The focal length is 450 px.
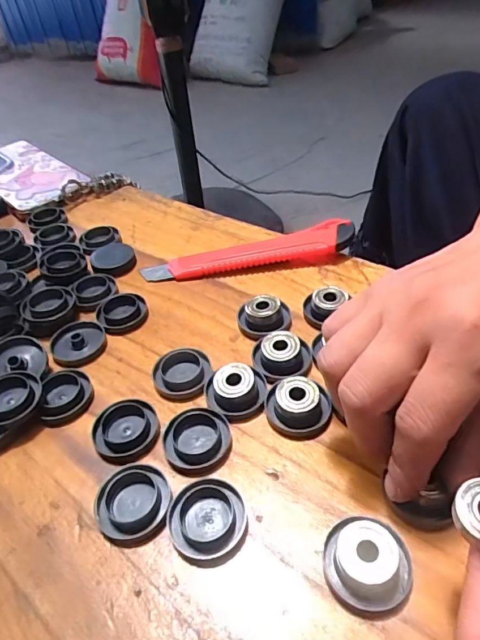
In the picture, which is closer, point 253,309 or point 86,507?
point 86,507

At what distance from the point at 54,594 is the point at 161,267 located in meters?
0.21

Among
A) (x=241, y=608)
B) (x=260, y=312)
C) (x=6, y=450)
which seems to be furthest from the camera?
(x=260, y=312)

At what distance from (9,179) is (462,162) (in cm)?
44.6

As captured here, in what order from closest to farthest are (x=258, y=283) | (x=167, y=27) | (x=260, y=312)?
(x=260, y=312)
(x=258, y=283)
(x=167, y=27)

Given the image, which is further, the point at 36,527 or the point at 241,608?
the point at 36,527

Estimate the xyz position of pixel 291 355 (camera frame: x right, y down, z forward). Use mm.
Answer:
(28, 19, 249)

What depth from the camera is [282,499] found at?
0.20 m

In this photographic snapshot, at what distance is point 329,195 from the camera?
4.457 feet

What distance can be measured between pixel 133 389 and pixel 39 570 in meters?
0.09

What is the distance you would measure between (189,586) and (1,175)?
0.44m

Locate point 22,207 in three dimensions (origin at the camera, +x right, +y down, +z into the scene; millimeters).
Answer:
(-200, -103, 414)

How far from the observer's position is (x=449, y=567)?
7.06 inches

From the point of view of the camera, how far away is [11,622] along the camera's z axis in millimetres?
178

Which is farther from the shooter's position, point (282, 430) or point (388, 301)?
point (282, 430)

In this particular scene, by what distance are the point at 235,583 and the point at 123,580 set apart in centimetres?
4.5

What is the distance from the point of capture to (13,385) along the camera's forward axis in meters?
0.25

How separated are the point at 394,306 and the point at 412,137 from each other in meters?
0.32

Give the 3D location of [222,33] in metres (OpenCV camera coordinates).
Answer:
(-0.099, -1.597, 2.464)

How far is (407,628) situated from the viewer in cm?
16.7

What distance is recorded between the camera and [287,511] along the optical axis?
0.658 feet

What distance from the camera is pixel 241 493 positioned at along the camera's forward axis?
20.7 cm

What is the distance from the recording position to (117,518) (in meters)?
0.20
